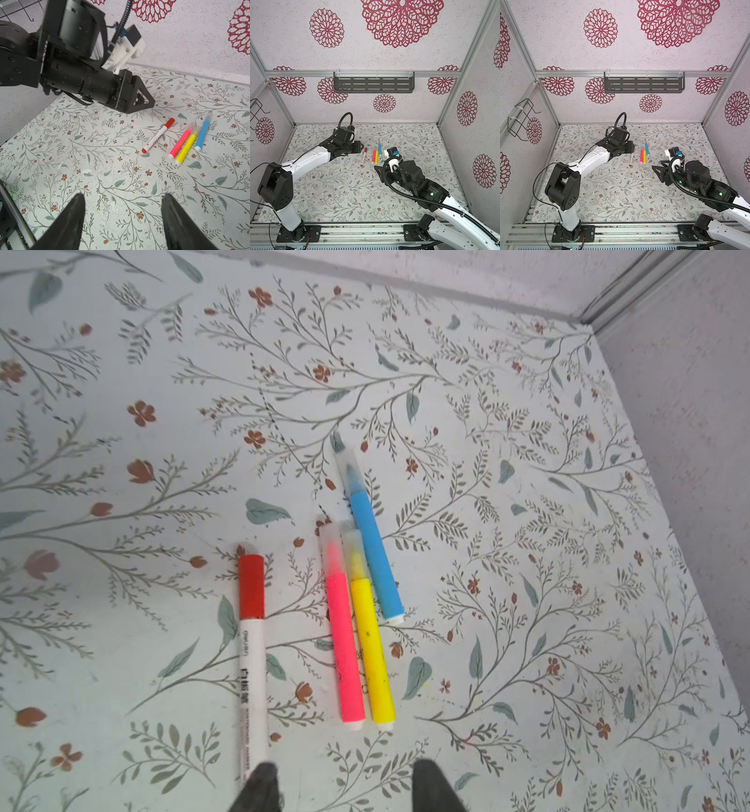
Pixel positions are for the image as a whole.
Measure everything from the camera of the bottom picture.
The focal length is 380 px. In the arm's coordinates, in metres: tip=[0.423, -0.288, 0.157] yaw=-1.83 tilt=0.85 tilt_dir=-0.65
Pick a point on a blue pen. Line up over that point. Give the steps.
Blue pen: pixel (377, 553)
Going straight down, the gripper lands at: (244, 731)
Gap right in the picture ≈ 0.089 m
Gap up in the picture ≈ 0.115 m
Picture right, in the arm's axes = (cos(yaw), sin(yaw)) = (cos(-1.83), sin(-1.83)) = (-0.256, -0.967)
Picture up, in the arm's axes = (-sin(yaw), cos(yaw)) = (0.967, -0.256)
Move = gap right × picture right + gap up × picture up = 0.089 × (-0.256, -0.967) + 0.115 × (0.967, -0.256) = (0.088, -0.116) m
Target = tip + move = (0.423, -0.288) + (0.088, -0.116) = (0.511, -0.404) m
Distance to move = √(0.088² + (-0.116)²) = 0.146 m
Lined up to begin with (within 0.02 m)? 0.146 ≥ 0.02, so no
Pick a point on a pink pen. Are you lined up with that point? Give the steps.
Pink pen: pixel (343, 641)
Going straight down, the gripper lands at: (244, 731)
Gap right in the picture ≈ 0.060 m
Gap up in the picture ≈ 0.051 m
Picture right, in the arm's axes = (cos(yaw), sin(yaw)) = (cos(-1.83), sin(-1.83)) = (-0.256, -0.967)
Picture up, in the arm's axes = (-sin(yaw), cos(yaw)) = (0.967, -0.256)
Move = gap right × picture right + gap up × picture up = 0.060 × (-0.256, -0.967) + 0.051 × (0.967, -0.256) = (0.034, -0.071) m
Target = tip + move = (0.423, -0.288) + (0.034, -0.071) = (0.457, -0.359) m
Distance to move = √(0.034² + (-0.071)²) = 0.079 m
Lined up (within 0.02 m)? 0.079 ≥ 0.02, so no
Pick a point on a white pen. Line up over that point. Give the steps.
White pen: pixel (253, 663)
Going straight down, the gripper lands at: (244, 731)
Gap right in the picture ≈ 0.003 m
Gap up in the picture ≈ 0.037 m
Picture right, in the arm's axes = (cos(yaw), sin(yaw)) = (cos(-1.83), sin(-1.83)) = (-0.256, -0.967)
Picture up, in the arm's axes = (-sin(yaw), cos(yaw)) = (0.967, -0.256)
Move = gap right × picture right + gap up × picture up = 0.003 × (-0.256, -0.967) + 0.037 × (0.967, -0.256) = (0.035, -0.012) m
Target = tip + move = (0.423, -0.288) + (0.035, -0.012) = (0.458, -0.300) m
Distance to move = √(0.035² + (-0.012)²) = 0.037 m
Lined up to begin with (within 0.02 m)? 0.037 ≥ 0.02, so no
